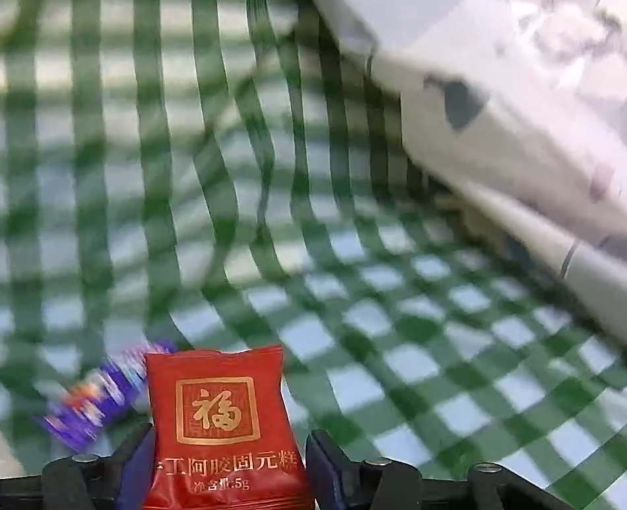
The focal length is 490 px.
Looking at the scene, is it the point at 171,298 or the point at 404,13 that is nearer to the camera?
the point at 171,298

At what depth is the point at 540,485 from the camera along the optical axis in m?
0.247

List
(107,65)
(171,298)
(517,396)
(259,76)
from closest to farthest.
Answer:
(517,396) < (171,298) < (107,65) < (259,76)

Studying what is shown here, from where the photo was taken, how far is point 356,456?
0.263 m

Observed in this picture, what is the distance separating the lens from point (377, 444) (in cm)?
27.2

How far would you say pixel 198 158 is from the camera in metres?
0.434

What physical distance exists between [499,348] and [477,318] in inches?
1.62

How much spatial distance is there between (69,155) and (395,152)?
0.368m

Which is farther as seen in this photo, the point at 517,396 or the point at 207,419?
the point at 517,396

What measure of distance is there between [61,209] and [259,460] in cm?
33.4

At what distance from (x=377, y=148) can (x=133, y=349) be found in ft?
1.226

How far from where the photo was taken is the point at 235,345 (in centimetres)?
33.7

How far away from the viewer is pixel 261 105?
0.476 meters

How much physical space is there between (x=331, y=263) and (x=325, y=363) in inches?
5.72

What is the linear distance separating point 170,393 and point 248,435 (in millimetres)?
27

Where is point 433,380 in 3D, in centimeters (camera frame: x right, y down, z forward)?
(8.3, 8.3, 32.3)

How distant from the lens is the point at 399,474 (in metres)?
0.087

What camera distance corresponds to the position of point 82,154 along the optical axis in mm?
387

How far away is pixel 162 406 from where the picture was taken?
12.9 cm

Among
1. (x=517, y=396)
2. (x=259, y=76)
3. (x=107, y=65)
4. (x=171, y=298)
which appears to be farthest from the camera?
(x=259, y=76)

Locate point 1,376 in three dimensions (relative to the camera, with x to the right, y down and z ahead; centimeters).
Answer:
(-20.7, 7.7, 27.5)

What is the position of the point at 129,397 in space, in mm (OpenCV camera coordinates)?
(-105, 81, 263)

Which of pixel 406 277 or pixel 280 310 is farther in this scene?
pixel 406 277
